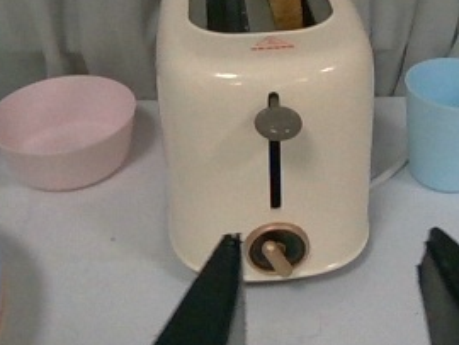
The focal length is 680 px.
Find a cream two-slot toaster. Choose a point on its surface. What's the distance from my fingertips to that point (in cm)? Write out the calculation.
Where the fingertips would meet: at (300, 245), depth ≈ 10.0 cm
Cream two-slot toaster: at (267, 109), depth ≈ 35.8 cm
Forward = object depth − fingertip depth = 35.8 − 10.0 = 25.8 cm
Right of the fingertips ≈ 0.3 cm
Down from the fingertips ≈ -1.4 cm
Straight-line distance = √(forward² + right² + down²) = √(25.8² + 0.3² + (-1.4)²) = 25.8 cm
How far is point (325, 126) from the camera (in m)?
0.378
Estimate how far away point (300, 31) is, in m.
0.397
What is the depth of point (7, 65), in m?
0.623
